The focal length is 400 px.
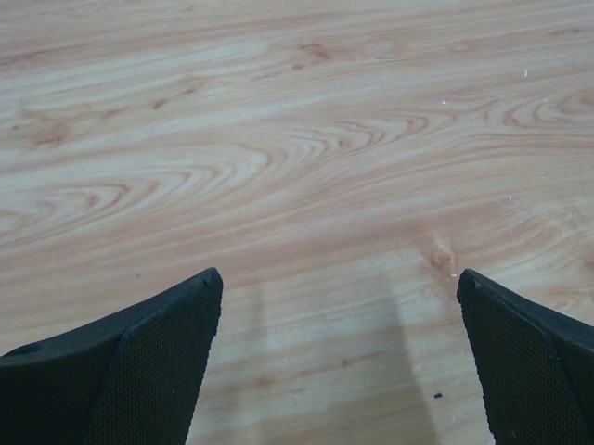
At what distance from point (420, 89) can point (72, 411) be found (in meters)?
0.25

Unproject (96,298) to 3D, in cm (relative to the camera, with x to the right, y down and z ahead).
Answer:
(-10.0, 3.9, 21.2)

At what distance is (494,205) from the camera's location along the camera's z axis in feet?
0.69

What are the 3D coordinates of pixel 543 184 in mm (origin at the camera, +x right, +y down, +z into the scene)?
(140, -21, 213)

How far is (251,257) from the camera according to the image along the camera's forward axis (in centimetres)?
21.3

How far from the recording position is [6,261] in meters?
0.23

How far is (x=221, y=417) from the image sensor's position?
0.18m

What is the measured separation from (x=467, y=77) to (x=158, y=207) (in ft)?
0.70

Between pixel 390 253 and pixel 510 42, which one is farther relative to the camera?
pixel 510 42

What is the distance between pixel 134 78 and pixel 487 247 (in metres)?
0.26

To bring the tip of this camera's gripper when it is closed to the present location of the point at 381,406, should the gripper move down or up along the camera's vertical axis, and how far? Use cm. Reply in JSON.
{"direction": "down", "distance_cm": 6.1}

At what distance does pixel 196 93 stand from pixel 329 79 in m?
0.09

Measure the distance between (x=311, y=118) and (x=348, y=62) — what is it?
56 millimetres

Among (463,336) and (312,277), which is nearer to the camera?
(463,336)

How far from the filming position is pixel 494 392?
111 mm

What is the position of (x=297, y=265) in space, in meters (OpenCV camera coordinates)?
(0.001, 0.022, 0.208)

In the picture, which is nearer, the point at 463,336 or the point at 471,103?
the point at 463,336

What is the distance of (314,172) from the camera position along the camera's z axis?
0.771ft

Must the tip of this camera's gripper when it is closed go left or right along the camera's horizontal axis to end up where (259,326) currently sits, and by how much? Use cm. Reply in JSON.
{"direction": "left", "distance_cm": 3.4}

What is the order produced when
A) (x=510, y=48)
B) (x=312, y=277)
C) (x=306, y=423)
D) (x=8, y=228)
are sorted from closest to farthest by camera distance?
(x=306, y=423), (x=312, y=277), (x=8, y=228), (x=510, y=48)

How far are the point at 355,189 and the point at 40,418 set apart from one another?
18.3cm

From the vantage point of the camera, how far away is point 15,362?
6.7 cm

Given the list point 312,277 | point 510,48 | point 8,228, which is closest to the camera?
point 312,277

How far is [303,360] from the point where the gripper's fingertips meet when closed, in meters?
0.06

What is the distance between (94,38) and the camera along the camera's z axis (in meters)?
0.32

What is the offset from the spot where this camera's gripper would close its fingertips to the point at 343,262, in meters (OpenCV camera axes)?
(0.009, 0.001, 0.057)

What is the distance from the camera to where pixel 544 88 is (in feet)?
0.81
